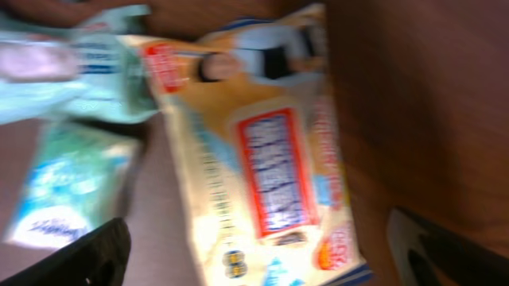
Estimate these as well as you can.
1. Where does the packet @ (71, 191) sit laterally compared with the fingertips (mm)?
left by 103 millimeters
2. How much reach is still needed along the approach axis to get level with the packet @ (71, 191) (mm)?
approximately 48 millimeters
